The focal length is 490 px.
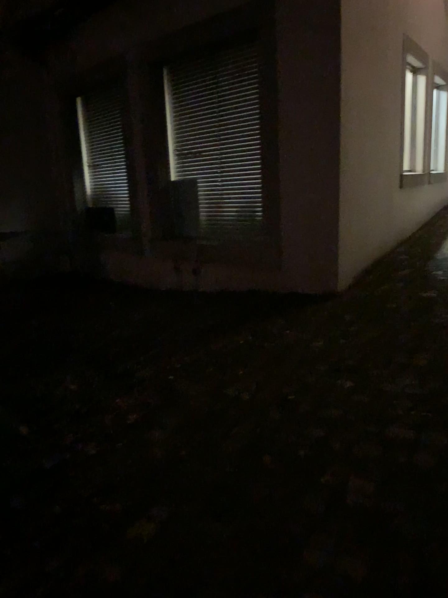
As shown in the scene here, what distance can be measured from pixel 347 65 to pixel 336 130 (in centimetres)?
55

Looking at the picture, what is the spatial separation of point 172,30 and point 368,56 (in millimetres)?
1720

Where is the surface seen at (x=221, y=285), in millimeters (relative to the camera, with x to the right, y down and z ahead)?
(-12, -68, 4527)

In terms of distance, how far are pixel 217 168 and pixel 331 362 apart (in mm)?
2674

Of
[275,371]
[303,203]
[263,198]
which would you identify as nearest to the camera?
[275,371]

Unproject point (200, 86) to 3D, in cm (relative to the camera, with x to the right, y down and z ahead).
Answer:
(-21, -195, 468)

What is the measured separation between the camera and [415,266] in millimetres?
4270

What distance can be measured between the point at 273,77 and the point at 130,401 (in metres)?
2.67

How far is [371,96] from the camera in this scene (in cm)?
418

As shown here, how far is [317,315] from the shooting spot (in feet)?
11.3

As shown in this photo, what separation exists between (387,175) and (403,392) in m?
2.94

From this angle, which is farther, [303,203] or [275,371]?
[303,203]

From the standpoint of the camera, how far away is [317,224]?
3.77 m

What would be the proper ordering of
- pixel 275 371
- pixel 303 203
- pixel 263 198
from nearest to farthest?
pixel 275 371
pixel 303 203
pixel 263 198

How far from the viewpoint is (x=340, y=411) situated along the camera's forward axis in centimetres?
223

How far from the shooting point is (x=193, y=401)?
251 centimetres

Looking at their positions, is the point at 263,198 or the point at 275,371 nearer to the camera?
the point at 275,371

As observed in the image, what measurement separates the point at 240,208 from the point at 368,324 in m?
1.91

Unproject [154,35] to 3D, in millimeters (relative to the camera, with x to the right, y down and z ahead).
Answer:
(-642, -2394, 4602)

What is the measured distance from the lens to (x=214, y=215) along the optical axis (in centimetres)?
493

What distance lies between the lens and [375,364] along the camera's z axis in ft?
8.64

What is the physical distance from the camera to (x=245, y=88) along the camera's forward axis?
14.1 ft
